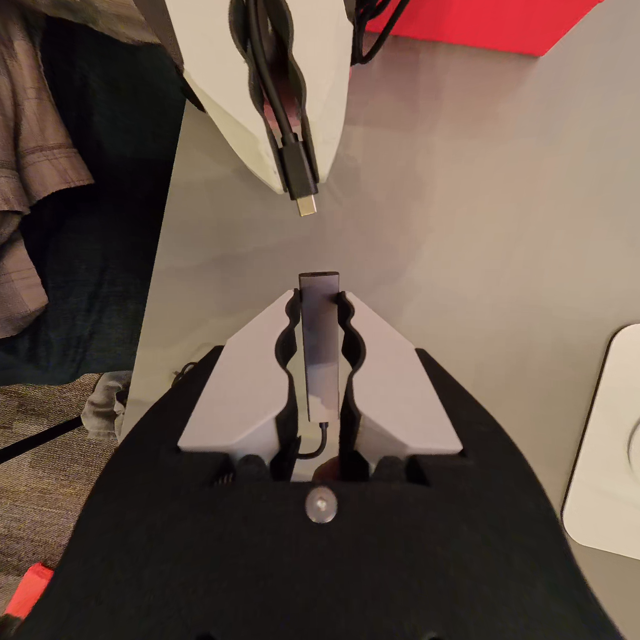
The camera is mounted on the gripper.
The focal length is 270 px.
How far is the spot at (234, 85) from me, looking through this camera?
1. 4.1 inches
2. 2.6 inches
1
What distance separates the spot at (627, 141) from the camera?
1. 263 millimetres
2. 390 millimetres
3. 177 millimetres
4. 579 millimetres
1
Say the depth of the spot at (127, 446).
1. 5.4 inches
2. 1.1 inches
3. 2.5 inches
3
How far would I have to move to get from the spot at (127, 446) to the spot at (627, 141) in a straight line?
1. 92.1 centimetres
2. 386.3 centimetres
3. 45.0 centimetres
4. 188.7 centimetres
3
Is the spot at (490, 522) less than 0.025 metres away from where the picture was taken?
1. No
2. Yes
1
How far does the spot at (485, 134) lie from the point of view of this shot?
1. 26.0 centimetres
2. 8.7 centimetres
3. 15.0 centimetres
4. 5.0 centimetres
1
